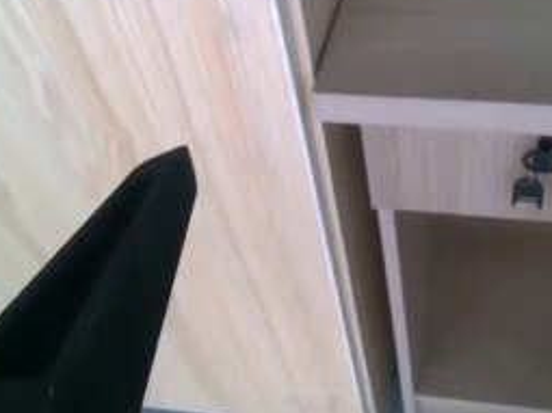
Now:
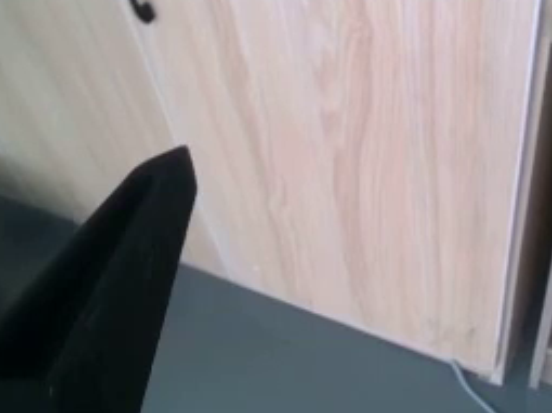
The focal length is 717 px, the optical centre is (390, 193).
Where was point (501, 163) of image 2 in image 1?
[306, 242]
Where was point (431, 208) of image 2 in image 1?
[252, 295]
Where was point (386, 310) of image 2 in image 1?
[240, 395]
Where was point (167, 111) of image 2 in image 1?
out of view
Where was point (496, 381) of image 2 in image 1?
out of view
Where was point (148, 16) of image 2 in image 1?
out of view
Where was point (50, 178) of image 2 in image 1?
out of view
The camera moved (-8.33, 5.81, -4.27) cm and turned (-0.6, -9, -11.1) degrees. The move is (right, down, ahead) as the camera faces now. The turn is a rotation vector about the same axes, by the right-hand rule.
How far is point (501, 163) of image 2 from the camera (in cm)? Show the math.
Same point in image 1: (306, 242)
Lens distortion: small
With the camera's turn undone = (306, 242) rotated by (0.6, 9, 11.1) degrees = (411, 228)
Disparity in x = 411 - 501 = -90 px
Pixels from centre = 411 - 390 = 21 px
Depth = (focal length * move right - pixels from centre * move ahead) / disparity = (717 * (-8.33) - 21 * (-4.27)) / (-90) = (-5972.61 - (-89.67)) / (-90) = -5882.94 / (-90) = 65.4 cm
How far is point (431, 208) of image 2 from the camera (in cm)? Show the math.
Same point in image 1: (252, 295)
Lens distortion: small
With the camera's turn undone = (252, 295) rotated by (0.6, 9, 11.1) degrees = (350, 268)
Disparity in x = 350 - 431 = -81 px
Pixels from centre = 350 - 390 = -40 px
Depth = (focal length * move right - pixels from centre * move ahead) / disparity = (717 * (-8.33) - (-40) * (-4.27)) / (-81) = (-5972.61 - 170.8) / (-81) = -6143.41 / (-81) = 75.8 cm
